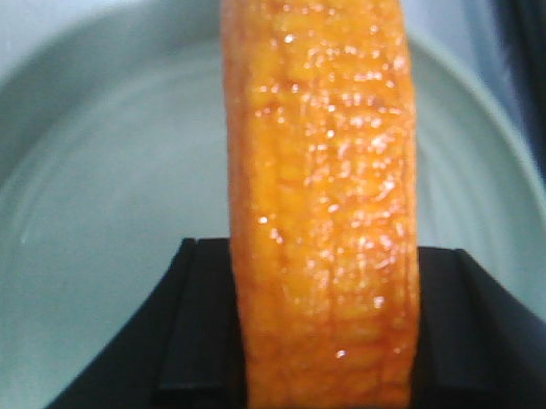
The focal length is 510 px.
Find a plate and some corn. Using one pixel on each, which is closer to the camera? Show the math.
Plate: at (87, 199), depth ≈ 16.6 cm
Corn: at (320, 188), depth ≈ 8.1 cm
Compare the depths: 8.1 < 16.6
Closer: corn
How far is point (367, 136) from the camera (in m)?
0.084
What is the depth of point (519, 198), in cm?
16.0
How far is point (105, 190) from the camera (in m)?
0.167
